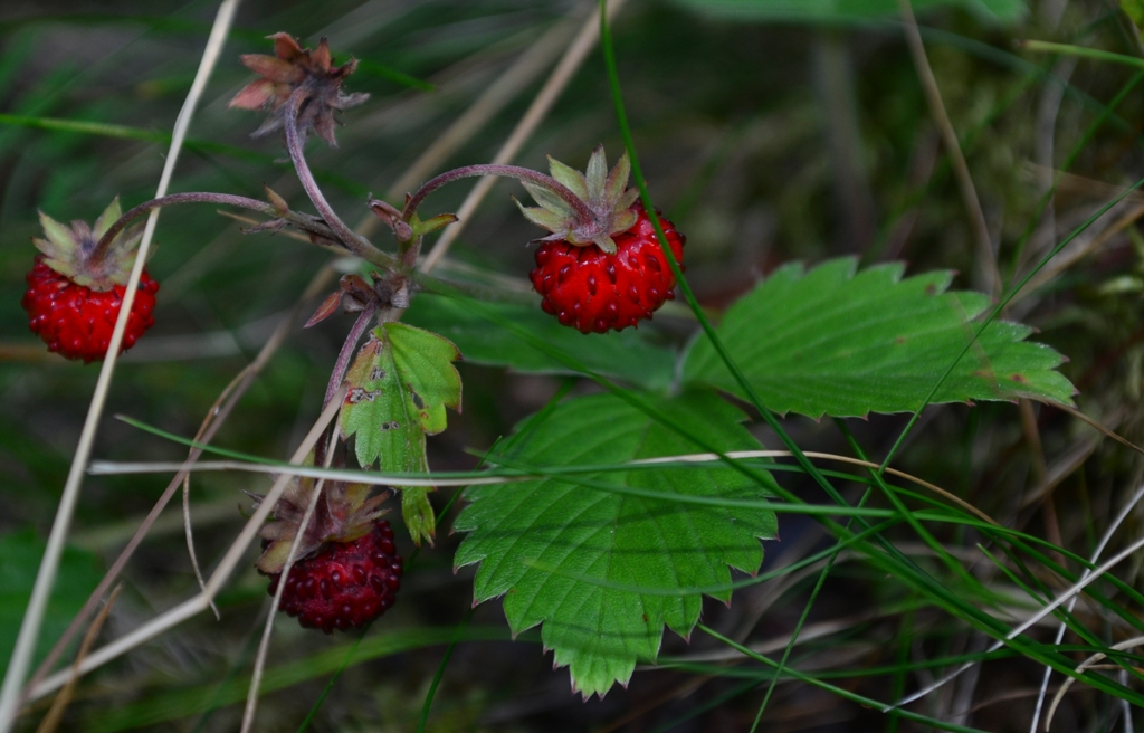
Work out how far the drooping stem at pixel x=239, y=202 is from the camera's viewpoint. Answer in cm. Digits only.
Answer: 9.5
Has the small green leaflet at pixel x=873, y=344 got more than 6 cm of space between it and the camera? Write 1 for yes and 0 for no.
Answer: 1
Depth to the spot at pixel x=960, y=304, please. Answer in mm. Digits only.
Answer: 107
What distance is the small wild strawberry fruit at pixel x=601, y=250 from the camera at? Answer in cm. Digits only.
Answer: 9.6
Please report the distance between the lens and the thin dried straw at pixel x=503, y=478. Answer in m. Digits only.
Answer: 0.094
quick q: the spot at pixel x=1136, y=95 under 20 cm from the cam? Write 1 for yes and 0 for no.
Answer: 1
